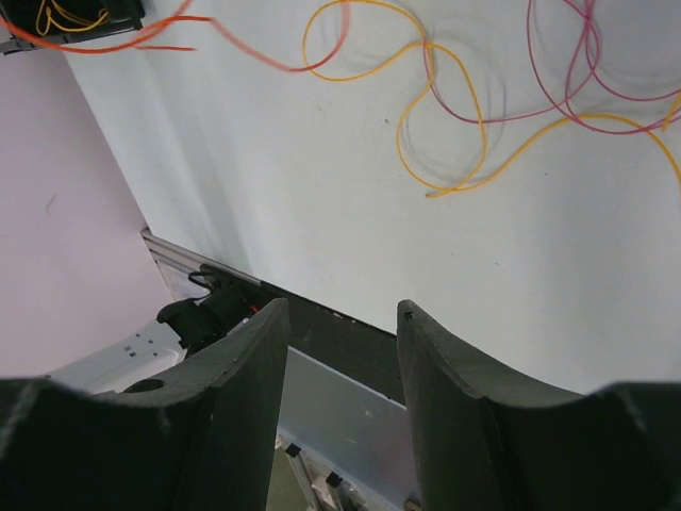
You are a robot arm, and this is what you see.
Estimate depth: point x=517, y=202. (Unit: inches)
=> 11.7 in.
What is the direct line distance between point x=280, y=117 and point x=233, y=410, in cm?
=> I'd say 36.7 cm.
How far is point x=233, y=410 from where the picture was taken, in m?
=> 0.078 m or so.
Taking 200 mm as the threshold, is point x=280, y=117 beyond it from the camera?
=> yes
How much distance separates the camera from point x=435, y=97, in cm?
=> 29.2 cm, roughly.
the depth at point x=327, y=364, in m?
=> 0.621 m or so.
